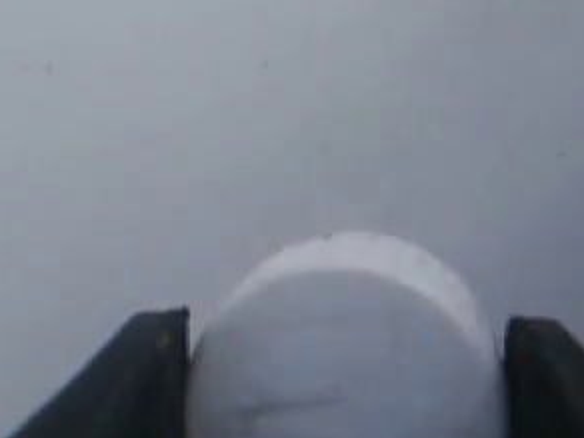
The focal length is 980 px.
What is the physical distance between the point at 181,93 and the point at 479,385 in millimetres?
87

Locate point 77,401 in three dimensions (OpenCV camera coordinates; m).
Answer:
(-0.020, 0.017, 0.097)

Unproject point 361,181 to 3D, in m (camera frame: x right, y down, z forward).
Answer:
(0.012, -0.007, 0.169)

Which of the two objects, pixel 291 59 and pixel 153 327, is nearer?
pixel 153 327

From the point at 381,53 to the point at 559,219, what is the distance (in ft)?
0.138

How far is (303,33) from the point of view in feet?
0.569

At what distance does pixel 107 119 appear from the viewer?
0.175 meters

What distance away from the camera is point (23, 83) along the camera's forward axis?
0.178 m

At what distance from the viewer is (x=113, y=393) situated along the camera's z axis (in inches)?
3.86

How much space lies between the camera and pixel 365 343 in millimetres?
108

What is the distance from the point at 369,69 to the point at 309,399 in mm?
88

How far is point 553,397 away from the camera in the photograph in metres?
0.102

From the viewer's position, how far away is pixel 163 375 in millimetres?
108

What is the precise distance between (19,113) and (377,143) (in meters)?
0.064

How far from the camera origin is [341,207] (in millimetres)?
169

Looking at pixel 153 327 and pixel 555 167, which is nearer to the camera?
pixel 153 327

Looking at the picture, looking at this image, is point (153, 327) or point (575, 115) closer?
point (153, 327)

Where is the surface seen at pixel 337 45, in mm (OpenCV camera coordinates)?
(8, -31, 173)

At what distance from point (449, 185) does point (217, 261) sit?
4.2 centimetres

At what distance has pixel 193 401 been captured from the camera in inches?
4.48
